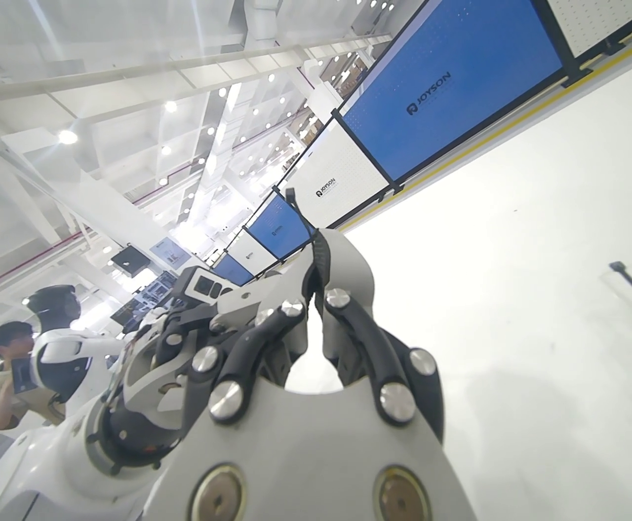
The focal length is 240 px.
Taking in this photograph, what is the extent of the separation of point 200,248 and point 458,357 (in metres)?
7.621

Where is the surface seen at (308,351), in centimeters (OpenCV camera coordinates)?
(-1.9, 17.5, 38.3)

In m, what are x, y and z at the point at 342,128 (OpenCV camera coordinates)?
(0.242, -1.269, 2.330)

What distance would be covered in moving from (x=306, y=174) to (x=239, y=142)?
541.5 cm

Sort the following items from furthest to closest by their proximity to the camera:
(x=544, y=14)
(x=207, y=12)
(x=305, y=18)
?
1. (x=305, y=18)
2. (x=207, y=12)
3. (x=544, y=14)

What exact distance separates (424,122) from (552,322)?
2328 millimetres

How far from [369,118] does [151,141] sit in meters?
6.297

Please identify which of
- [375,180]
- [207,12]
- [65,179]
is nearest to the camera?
[375,180]

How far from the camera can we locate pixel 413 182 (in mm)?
2241

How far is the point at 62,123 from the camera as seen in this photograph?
160.81 inches

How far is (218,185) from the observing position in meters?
7.071

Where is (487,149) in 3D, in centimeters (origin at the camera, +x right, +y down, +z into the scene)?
(126.8, -75.8, 169.3)

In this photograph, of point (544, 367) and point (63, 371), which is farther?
point (63, 371)

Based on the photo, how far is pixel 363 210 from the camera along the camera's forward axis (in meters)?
2.729

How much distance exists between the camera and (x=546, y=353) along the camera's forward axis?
0.156 metres

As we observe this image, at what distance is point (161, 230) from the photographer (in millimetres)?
4754

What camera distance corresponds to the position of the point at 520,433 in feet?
0.451

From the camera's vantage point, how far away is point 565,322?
6.35 inches

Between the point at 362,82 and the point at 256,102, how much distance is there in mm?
6314

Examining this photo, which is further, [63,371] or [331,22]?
[331,22]

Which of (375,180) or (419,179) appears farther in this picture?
(375,180)

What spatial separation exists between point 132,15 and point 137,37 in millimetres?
365

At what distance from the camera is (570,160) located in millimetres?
261
